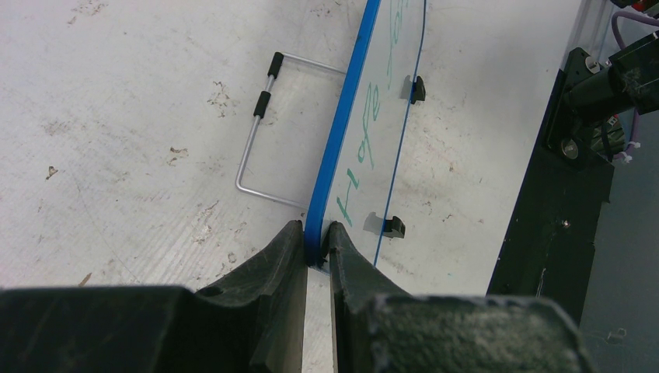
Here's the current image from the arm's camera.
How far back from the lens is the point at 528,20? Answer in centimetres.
48.9 centimetres
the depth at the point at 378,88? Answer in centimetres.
19.0 centimetres
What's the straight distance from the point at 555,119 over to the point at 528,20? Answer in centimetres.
15.6 centimetres
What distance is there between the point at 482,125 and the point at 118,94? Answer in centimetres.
40.2 centimetres
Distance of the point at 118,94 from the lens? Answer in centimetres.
30.1 centimetres
